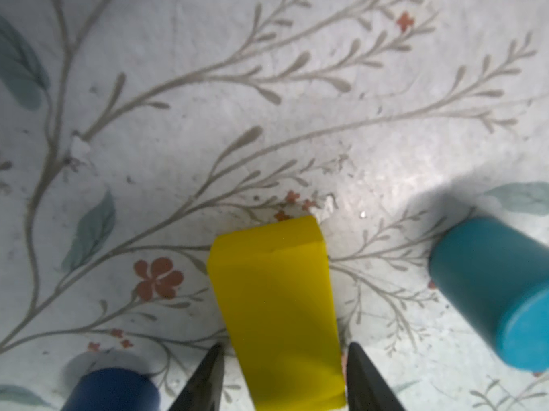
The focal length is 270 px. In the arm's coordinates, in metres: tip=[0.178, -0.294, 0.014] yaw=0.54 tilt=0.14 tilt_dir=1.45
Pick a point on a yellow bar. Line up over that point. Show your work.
Yellow bar: pixel (274, 318)
Where the gripper would land: (281, 362)
Error right in the picture: about -0.004 m
Error up in the picture: about 0.027 m
Picture right, in the arm's axes = (cos(yaw), sin(yaw)) = (cos(0.54), sin(0.54)) = (0.858, 0.514)
Picture up, in the arm's axes = (-sin(yaw), cos(yaw)) = (-0.514, 0.858)
Move = error right * picture right + error up * picture up = -0.004 * (0.858, 0.514) + 0.027 * (-0.514, 0.858) = (-0.017, 0.021) m
Goal = tip + move = (0.178, -0.294) + (-0.017, 0.021) = (0.161, -0.273) m
Length of the move = sqrt((-0.017)^2 + 0.021^2) = 0.027 m
Lined up before moving (within 0.02 m)? 0.027 >= 0.02, so no
